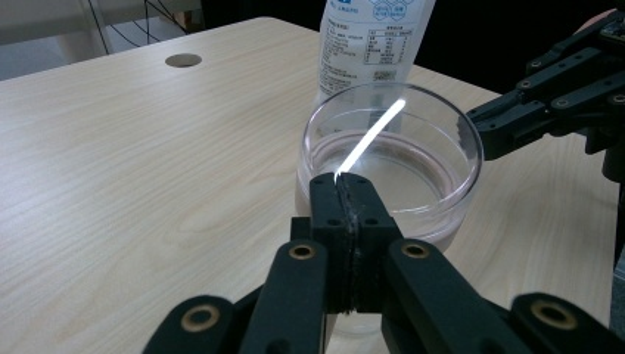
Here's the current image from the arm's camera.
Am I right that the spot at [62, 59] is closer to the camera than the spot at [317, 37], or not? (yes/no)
no
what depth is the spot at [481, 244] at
25 centimeters
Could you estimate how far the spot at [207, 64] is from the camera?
44 centimeters
